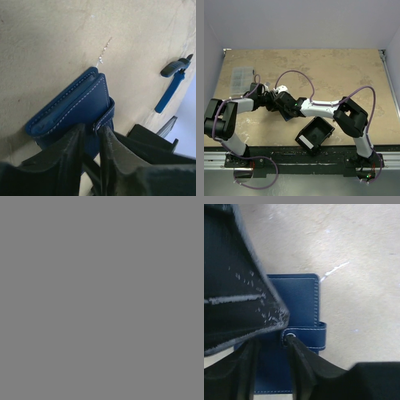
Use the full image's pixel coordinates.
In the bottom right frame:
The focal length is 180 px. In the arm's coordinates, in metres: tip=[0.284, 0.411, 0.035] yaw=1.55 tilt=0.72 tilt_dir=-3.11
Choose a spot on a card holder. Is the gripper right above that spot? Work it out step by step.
Card holder: at (299, 295)
Going straight down, the gripper lands at: (272, 344)
Error right in the picture ≈ 0.022 m
Error up in the picture ≈ 0.040 m
Picture right, in the arm's axes = (cos(yaw), sin(yaw)) = (cos(1.55), sin(1.55)) = (0.021, 1.000)
Picture up, in the arm's axes = (-sin(yaw), cos(yaw)) = (-1.000, 0.021)
Move = error right × picture right + error up × picture up = 0.022 × (0.021, 1.000) + 0.040 × (-1.000, 0.021) = (-0.040, 0.023) m
Goal = tip + move = (0.284, 0.411) + (-0.040, 0.023) = (0.244, 0.434) m
Distance to move = √((-0.040)² + 0.023²) = 0.046 m
Lined up (within 0.02 m)? 0.046 ≥ 0.02, so no
